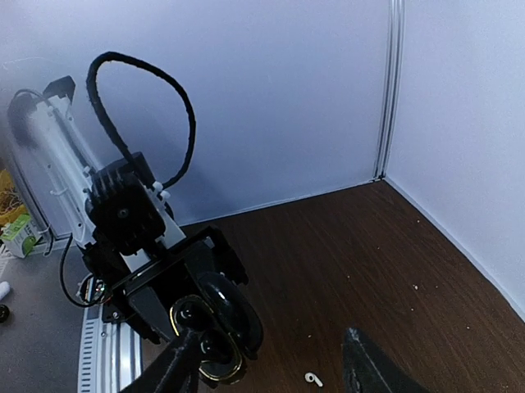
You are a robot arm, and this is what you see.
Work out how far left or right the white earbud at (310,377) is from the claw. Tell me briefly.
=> Best guess: 0.065 meters to the right.
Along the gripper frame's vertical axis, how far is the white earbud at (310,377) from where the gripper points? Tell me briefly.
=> Offset is 0.311 meters down.
